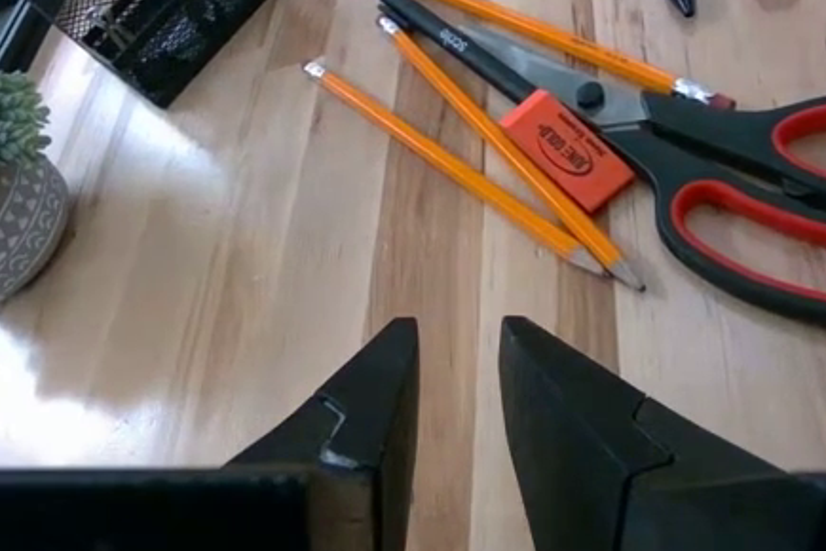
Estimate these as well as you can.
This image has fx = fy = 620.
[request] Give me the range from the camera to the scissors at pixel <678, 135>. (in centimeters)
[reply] 19.8
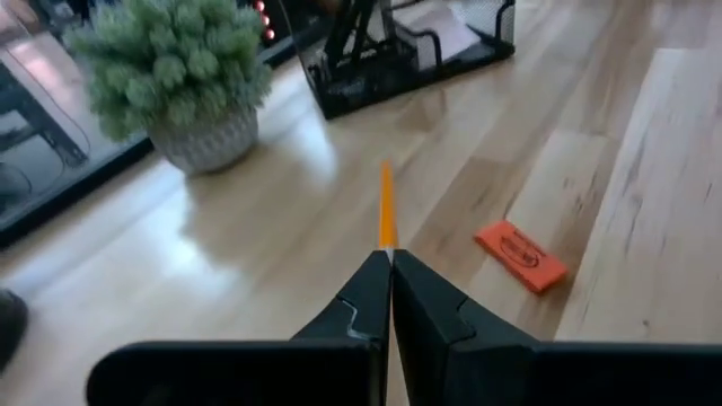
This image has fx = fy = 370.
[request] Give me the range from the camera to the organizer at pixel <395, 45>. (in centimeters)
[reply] 36.6
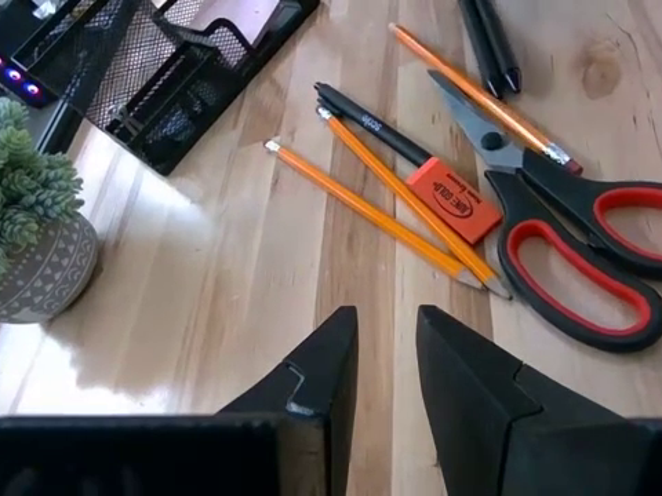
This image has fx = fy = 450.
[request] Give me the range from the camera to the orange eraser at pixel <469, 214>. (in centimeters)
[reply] 21.3
